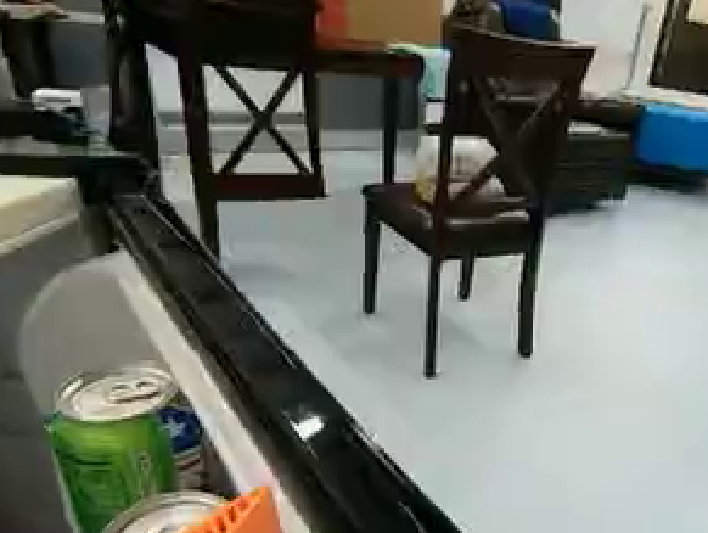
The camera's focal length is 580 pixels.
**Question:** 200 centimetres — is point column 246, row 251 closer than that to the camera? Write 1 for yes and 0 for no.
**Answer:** 0

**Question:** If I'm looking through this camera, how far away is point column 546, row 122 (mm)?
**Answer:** 1526 millimetres

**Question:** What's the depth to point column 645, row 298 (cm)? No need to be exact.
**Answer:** 223 centimetres

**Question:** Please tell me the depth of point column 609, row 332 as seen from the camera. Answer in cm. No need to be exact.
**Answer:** 195 centimetres

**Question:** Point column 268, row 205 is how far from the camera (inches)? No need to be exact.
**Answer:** 121 inches

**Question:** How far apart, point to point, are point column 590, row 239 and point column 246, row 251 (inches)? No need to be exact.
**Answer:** 64 inches

